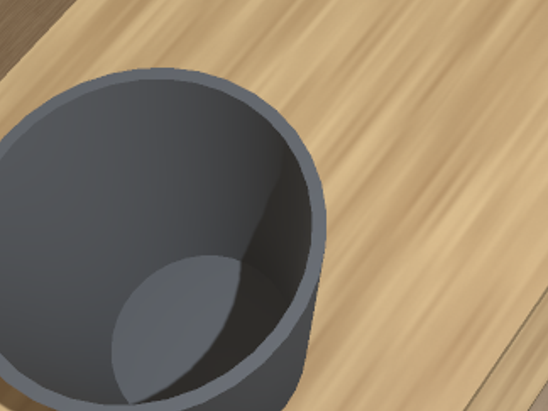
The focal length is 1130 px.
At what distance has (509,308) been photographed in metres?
0.301

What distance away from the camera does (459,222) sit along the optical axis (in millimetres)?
313

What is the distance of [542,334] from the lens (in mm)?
481

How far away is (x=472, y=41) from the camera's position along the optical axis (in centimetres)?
33.7

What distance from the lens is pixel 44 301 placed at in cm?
27.1

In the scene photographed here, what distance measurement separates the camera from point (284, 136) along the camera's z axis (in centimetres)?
24.0
